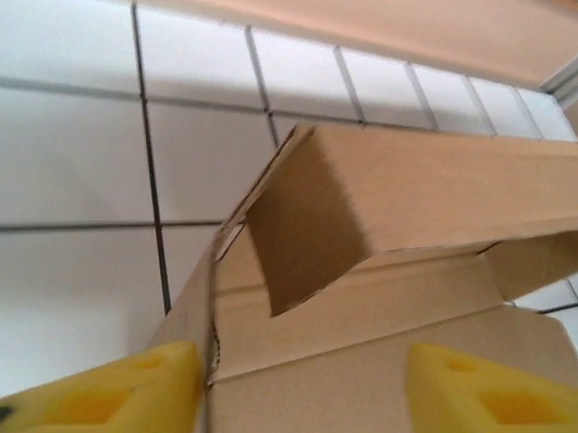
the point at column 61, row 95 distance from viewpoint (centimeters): 28.0
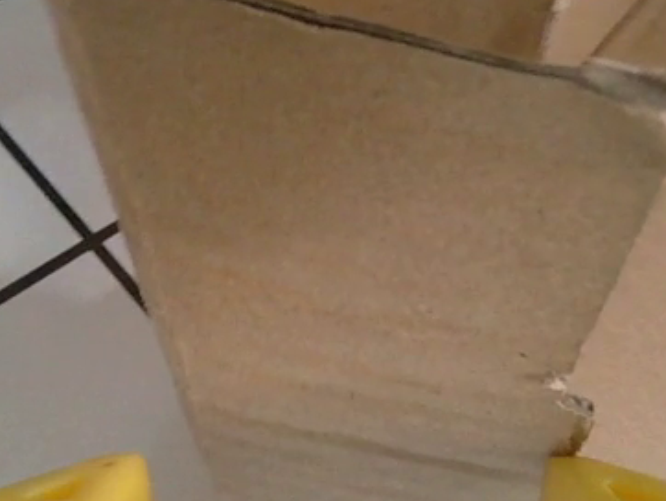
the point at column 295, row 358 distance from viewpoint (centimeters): 8.7
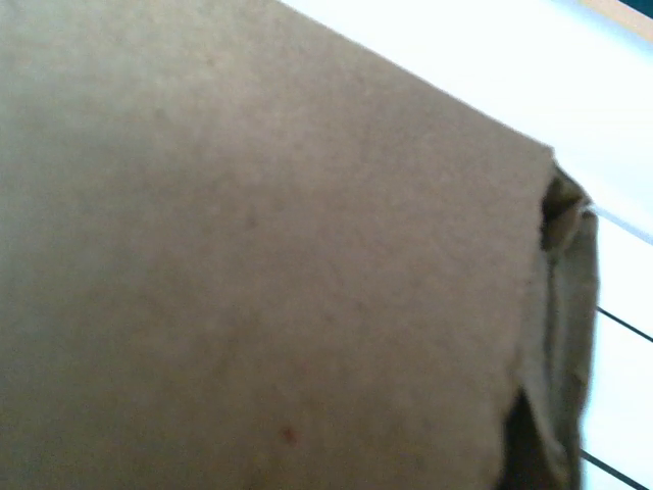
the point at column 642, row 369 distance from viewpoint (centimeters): 24.4
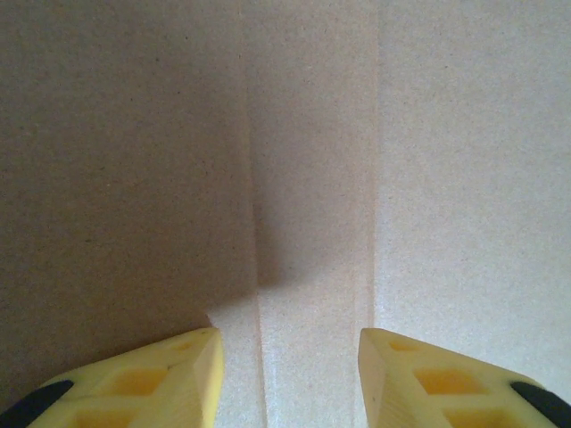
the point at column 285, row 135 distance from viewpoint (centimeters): 10.2
